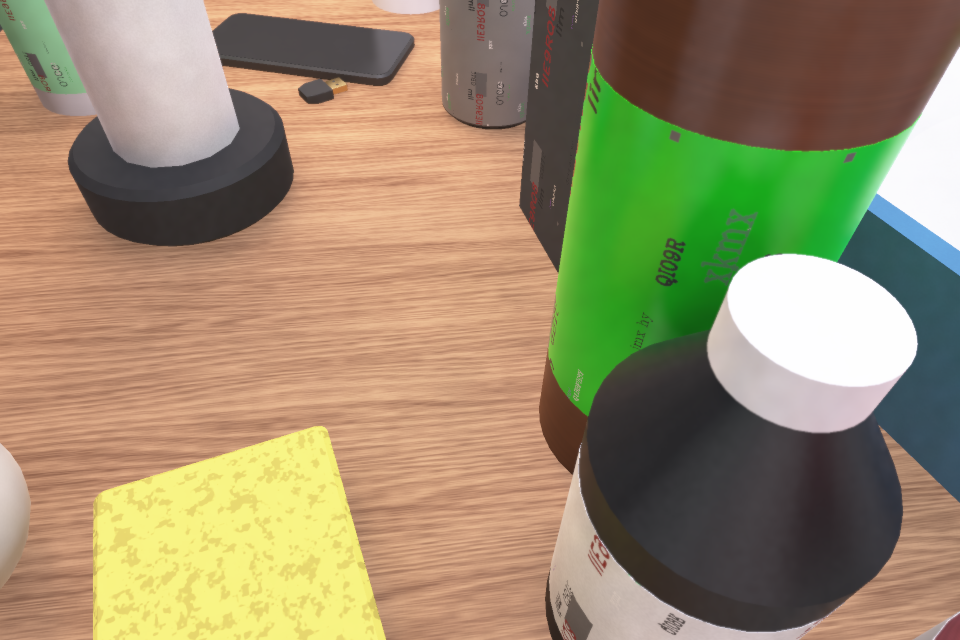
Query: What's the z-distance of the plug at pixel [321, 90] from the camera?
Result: ~42.7 cm
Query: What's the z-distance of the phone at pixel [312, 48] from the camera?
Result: ~46.5 cm
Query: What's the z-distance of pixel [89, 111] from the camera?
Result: ~41.2 cm
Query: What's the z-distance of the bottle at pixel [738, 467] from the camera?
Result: ~11.5 cm
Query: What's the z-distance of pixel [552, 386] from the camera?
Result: ~23.3 cm
